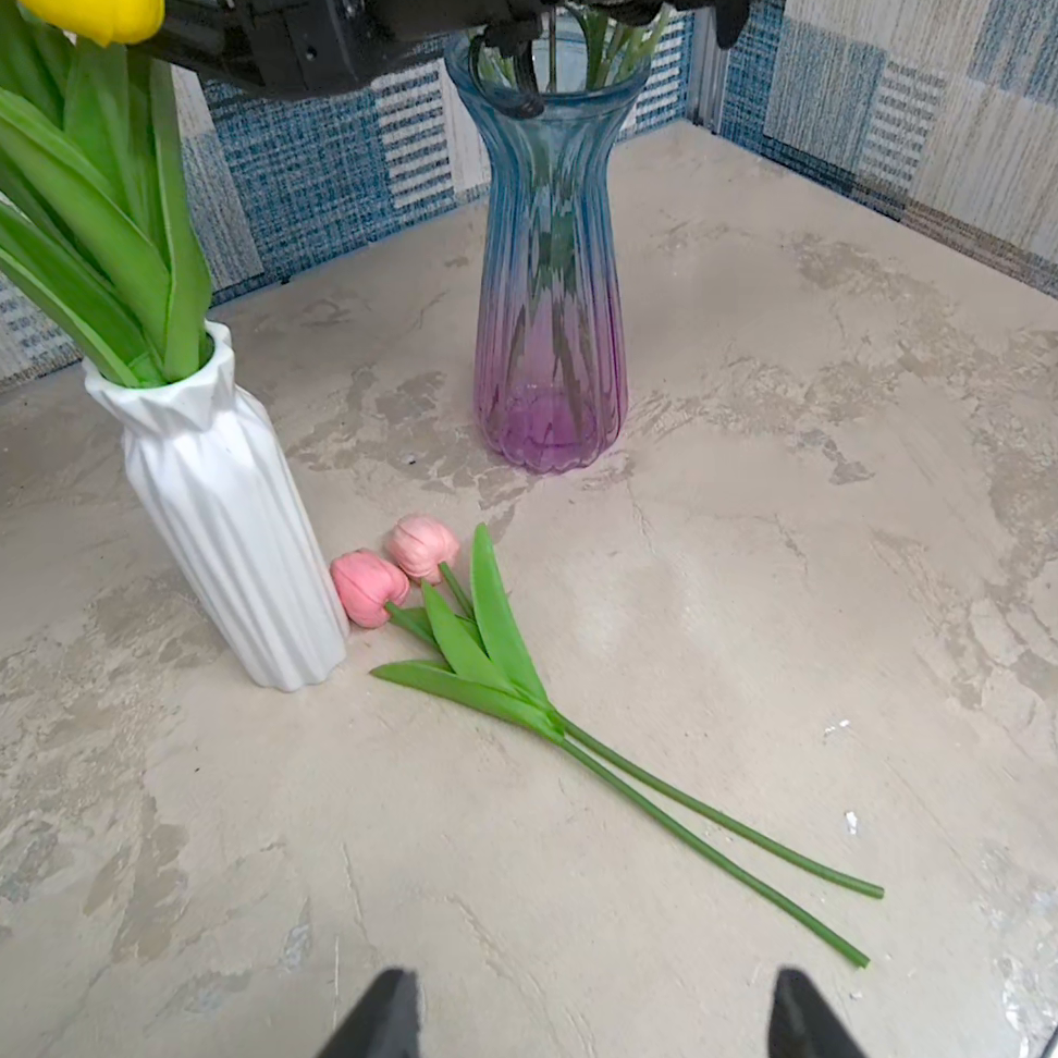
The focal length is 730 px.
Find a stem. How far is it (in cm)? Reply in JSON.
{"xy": [579, 755], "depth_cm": 37.0}
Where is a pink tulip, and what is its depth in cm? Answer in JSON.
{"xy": [368, 578], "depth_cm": 40.1}
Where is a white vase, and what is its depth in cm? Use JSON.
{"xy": [209, 474], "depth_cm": 28.5}
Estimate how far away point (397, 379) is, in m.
0.56
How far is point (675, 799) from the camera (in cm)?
36.7
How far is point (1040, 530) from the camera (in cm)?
48.4
